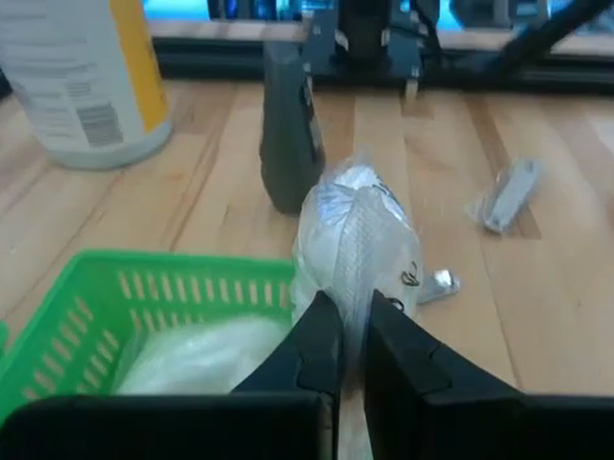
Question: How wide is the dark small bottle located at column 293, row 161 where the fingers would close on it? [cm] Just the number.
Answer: 3.4

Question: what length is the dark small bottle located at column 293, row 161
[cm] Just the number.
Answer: 11.0

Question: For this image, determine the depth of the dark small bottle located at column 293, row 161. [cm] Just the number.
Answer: 26.2

